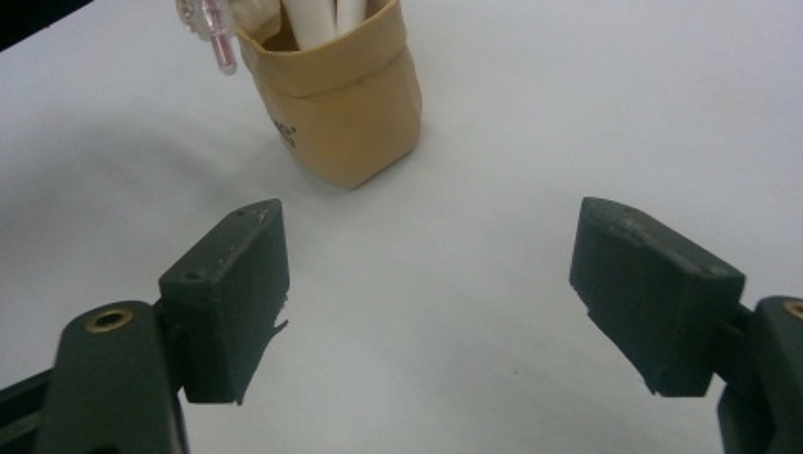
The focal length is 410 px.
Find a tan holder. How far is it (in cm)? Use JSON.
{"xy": [338, 89], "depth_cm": 16.1}
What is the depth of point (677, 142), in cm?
18.9
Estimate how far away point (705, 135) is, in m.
0.189
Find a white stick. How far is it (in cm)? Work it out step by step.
Location: (319, 21)
Edges: (292, 24), (334, 24)
Apparent span = 334 - 292 = 42 px
Real span: about 1.8 cm
Depth = focal length * real span / apparent span = 410 * 1.8 / 42 = 17.6 cm
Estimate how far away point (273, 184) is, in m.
0.219
